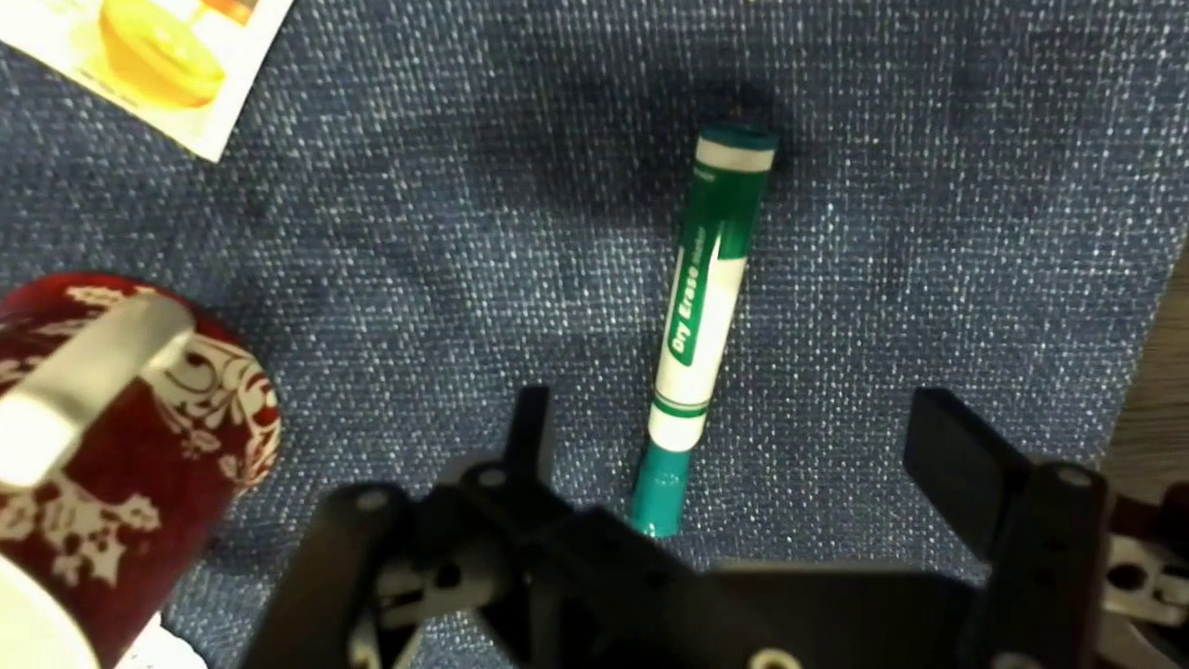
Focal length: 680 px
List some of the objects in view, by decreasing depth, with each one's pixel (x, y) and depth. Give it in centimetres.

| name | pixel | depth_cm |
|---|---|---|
| yellow white packet | [187, 69] | 16.9 |
| green dry erase marker | [731, 169] | 16.8 |
| white object | [65, 37] | 16.6 |
| red white mug | [131, 420] | 16.3 |

